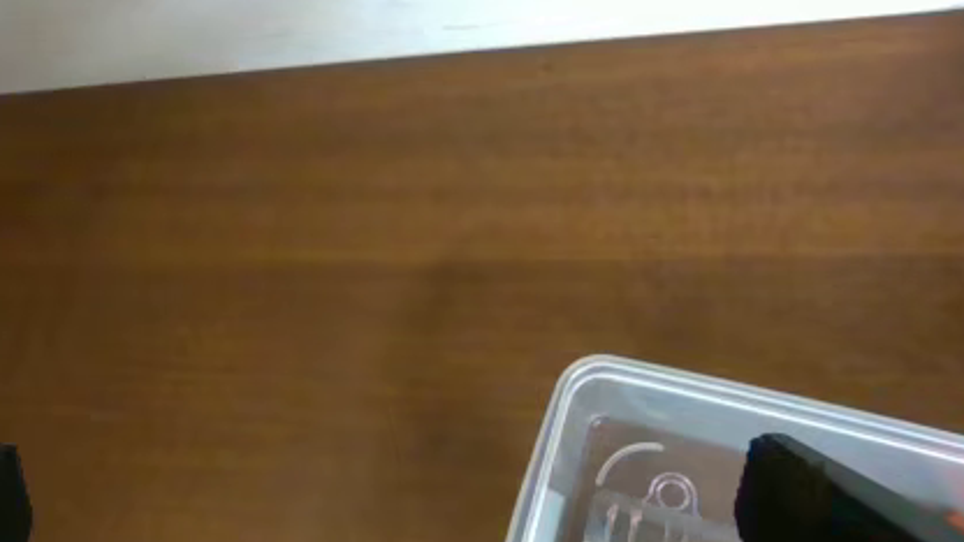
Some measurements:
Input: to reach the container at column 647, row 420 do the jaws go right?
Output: yes
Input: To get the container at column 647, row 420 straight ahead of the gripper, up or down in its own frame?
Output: down
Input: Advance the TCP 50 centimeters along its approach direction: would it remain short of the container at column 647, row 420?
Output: no
